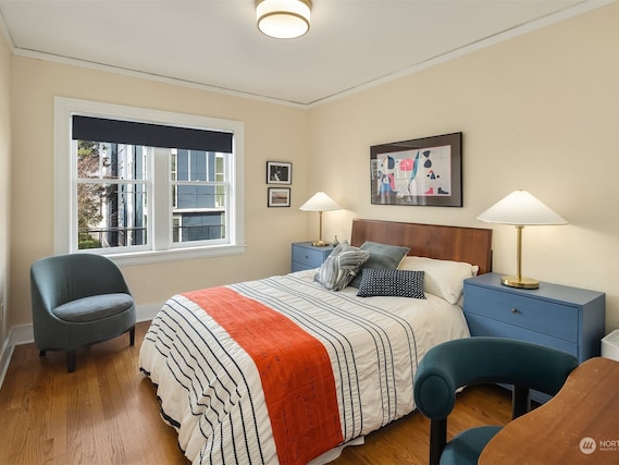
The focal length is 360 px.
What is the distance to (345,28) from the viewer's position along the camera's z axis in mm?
2720

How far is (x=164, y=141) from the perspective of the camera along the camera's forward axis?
154 inches

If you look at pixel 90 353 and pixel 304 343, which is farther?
pixel 90 353

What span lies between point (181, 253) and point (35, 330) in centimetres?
154

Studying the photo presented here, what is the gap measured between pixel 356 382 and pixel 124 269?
286 centimetres

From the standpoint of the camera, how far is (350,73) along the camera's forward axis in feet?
12.0

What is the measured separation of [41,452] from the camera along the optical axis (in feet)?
6.24

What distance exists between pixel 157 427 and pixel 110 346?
4.74ft

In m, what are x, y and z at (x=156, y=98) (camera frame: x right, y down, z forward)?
(-1.60, -1.40, 3.81)

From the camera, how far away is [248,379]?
5.43 feet

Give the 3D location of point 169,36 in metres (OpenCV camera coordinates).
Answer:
(-1.11, -1.54, 2.88)

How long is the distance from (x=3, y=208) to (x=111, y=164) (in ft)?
3.70

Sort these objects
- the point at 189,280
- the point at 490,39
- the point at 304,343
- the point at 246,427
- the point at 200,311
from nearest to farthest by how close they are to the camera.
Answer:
the point at 246,427, the point at 304,343, the point at 200,311, the point at 490,39, the point at 189,280

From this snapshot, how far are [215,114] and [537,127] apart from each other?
3206 mm

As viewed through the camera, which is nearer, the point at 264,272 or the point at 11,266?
the point at 11,266

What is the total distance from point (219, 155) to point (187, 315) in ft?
8.49

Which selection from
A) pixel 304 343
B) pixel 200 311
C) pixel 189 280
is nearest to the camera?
pixel 304 343

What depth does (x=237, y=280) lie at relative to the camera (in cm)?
448

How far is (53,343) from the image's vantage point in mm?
2735

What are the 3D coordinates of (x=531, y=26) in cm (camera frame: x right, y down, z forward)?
(161, -149, 262)

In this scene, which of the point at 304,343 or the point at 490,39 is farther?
the point at 490,39

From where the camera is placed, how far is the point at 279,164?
468 cm

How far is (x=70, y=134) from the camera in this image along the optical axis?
135 inches
